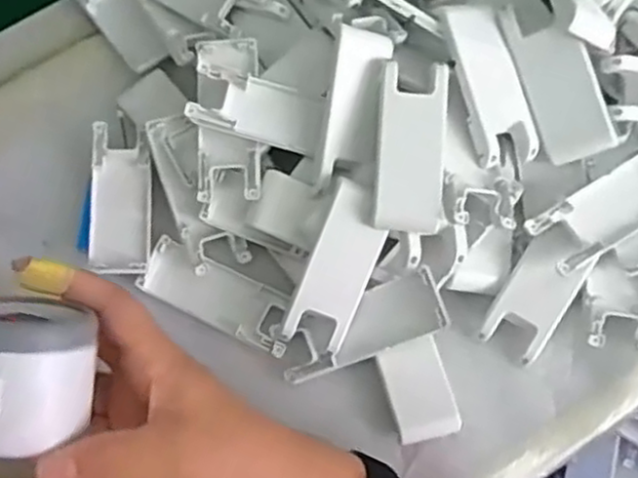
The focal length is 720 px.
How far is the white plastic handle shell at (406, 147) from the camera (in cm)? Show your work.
Edges: (434, 63), (427, 235)
Actual size ≈ 10.1 cm
Size in the image = √((434 − 427)² + (235 − 63)²) = 172 px
Depth = focal length × actual size / size in the image = 720 × 10.1 / 172 = 42.3 cm
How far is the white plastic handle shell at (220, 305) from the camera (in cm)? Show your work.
Edges: (142, 276), (286, 350)
Actual size ≈ 10.5 cm
Size in the image = √((286 − 142)² + (350 − 276)²) = 162 px
Depth = focal length × actual size / size in the image = 720 × 10.5 / 162 = 46.7 cm
